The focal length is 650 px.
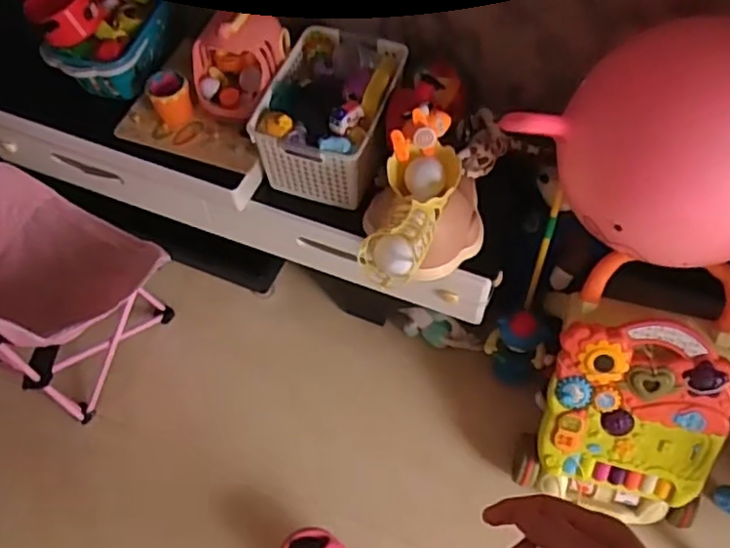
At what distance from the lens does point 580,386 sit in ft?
3.96

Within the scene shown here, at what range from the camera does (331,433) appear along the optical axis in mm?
1596

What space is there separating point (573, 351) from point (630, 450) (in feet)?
0.75

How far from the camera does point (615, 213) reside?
1001mm

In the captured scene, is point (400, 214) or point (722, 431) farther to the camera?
point (722, 431)

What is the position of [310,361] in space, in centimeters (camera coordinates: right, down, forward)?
(-13.5, 21.6, 161.6)

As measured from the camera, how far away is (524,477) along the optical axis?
1.34 meters

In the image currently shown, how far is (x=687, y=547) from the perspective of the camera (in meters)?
1.33

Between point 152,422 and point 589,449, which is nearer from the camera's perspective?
point 589,449

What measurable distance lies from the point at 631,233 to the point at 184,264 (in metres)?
1.02

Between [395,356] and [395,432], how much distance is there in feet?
0.59

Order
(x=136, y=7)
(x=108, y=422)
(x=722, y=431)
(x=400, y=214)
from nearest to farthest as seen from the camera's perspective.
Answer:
(x=400, y=214), (x=722, y=431), (x=136, y=7), (x=108, y=422)

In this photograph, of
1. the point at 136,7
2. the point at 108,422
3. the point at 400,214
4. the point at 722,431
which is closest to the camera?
the point at 400,214

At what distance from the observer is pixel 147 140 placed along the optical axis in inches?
51.21

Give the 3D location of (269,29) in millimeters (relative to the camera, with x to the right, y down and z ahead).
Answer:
(-178, -456, 1217)

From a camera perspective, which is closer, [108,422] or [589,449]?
[589,449]

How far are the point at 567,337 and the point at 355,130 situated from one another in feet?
1.78

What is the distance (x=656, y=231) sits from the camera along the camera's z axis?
1.00 m

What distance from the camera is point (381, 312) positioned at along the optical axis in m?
1.57

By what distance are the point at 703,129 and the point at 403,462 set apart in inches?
38.32

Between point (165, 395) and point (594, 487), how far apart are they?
38.76 inches

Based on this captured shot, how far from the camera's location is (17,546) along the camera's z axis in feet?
4.75

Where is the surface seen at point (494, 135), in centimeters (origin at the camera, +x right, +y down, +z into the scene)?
(25.3, -27.1, 127.5)
